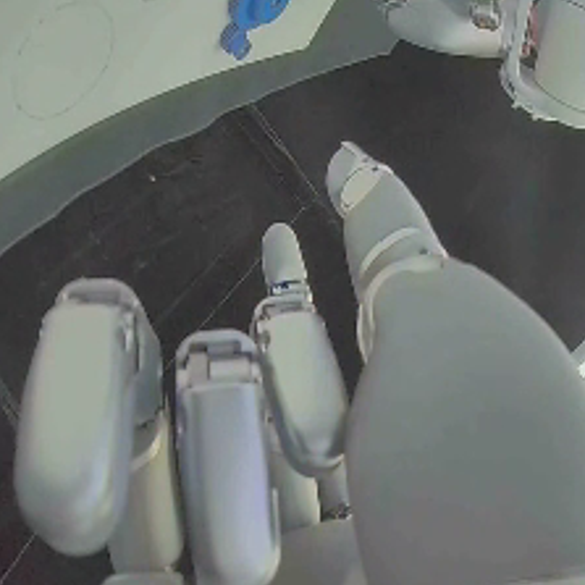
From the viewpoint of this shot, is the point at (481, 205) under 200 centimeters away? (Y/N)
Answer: Y
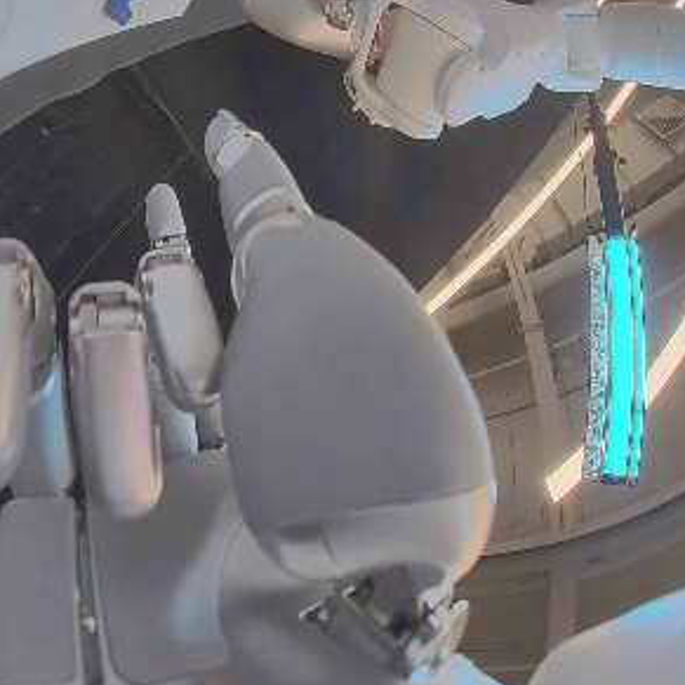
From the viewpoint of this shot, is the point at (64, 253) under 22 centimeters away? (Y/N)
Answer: N
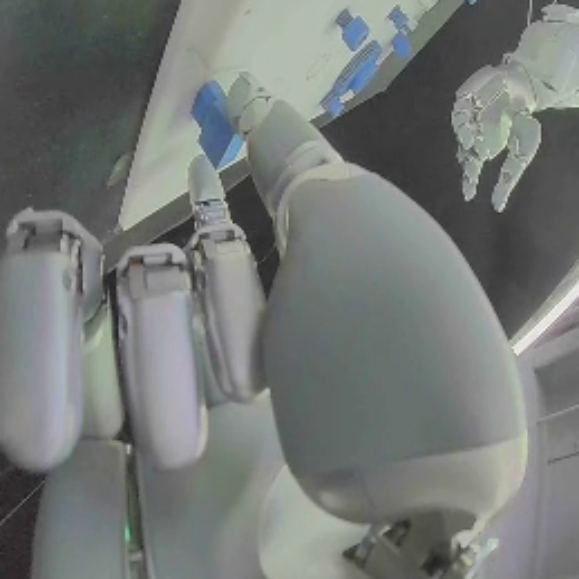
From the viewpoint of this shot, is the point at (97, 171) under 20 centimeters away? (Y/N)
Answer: Y
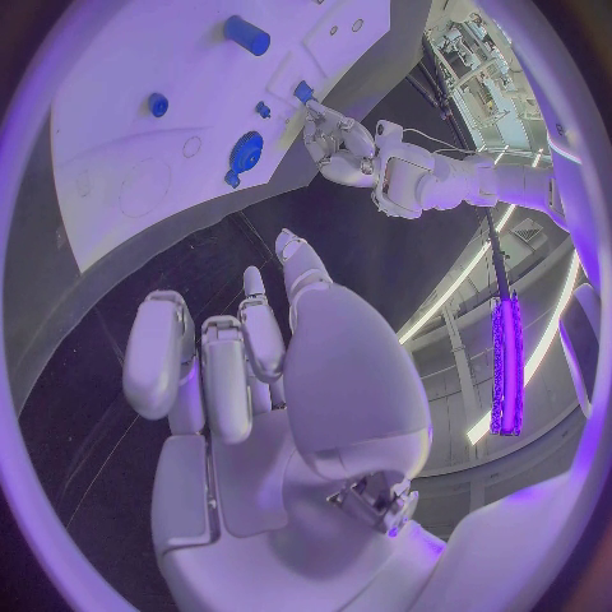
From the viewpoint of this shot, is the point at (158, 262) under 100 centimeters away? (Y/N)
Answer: Y
